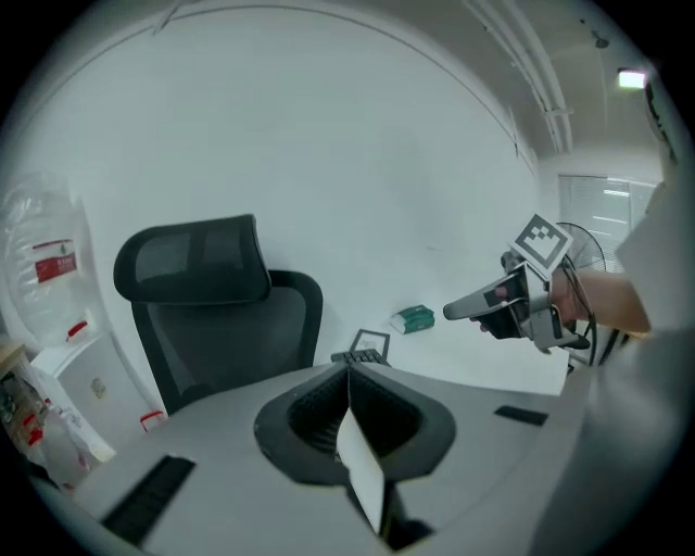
viewer distance to the point at (x=452, y=351): 55.6 centimeters
the point at (x=230, y=367) → the point at (x=269, y=290) length: 25.8 centimeters
camera-to-point at (x=366, y=346) distance: 49.7 centimeters
the point at (x=283, y=300) → the point at (x=375, y=140) length: 58.1 centimeters
the point at (x=282, y=314) z distance from camera: 36.1 centimeters
nearer to lens (the point at (x=230, y=367) / the point at (x=269, y=290)): The point at (x=269, y=290)
